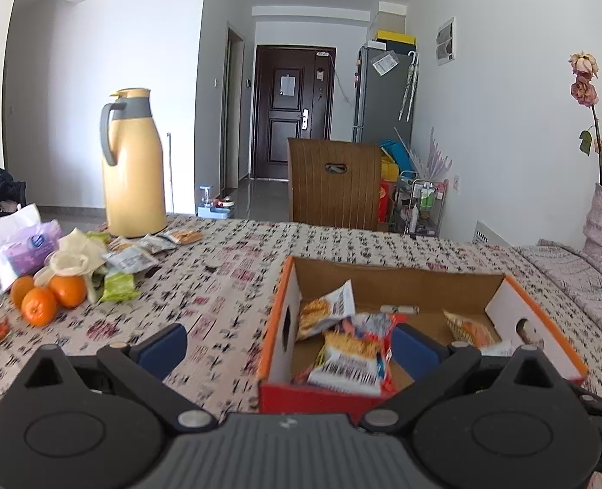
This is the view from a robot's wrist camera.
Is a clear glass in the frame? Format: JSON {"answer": false}
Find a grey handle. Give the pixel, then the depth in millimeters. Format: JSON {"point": [105, 134], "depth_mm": 492}
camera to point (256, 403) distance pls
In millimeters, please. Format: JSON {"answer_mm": 271}
